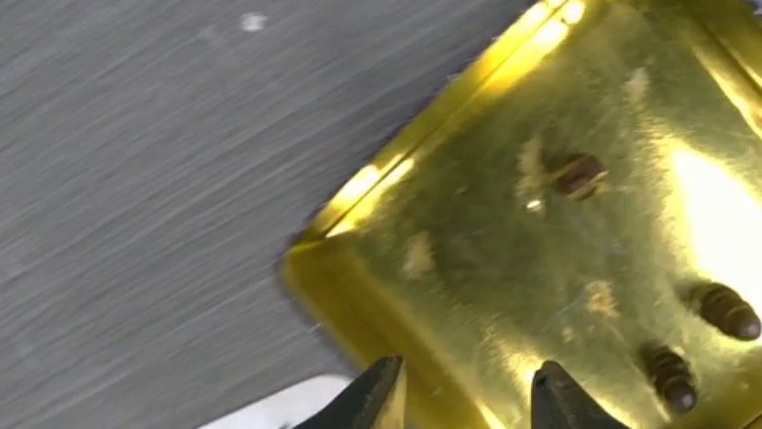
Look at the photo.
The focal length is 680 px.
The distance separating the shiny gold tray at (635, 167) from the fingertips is 141 mm.
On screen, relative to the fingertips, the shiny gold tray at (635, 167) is higher.
